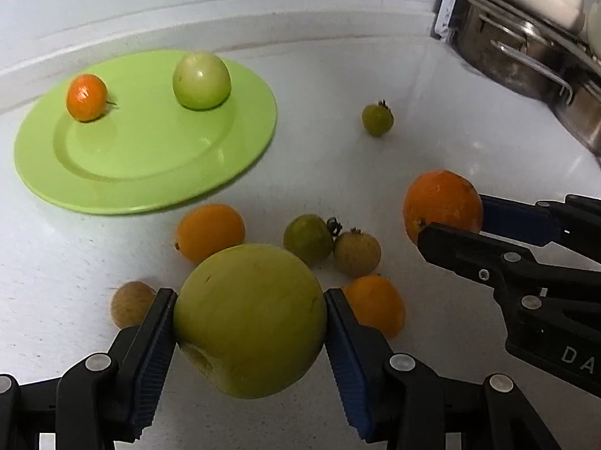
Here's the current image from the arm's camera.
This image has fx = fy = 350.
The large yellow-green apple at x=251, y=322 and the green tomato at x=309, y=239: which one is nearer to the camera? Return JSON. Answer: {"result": "large yellow-green apple"}
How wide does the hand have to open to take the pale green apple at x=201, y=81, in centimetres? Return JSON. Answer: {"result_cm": 4.8}
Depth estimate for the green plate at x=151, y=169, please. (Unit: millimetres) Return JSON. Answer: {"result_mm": 238}
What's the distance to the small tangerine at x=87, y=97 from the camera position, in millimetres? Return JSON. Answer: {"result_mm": 253}
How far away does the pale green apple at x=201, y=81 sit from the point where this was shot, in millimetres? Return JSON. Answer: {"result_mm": 264}
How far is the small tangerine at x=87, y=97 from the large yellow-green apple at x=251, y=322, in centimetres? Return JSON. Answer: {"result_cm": 24.3}
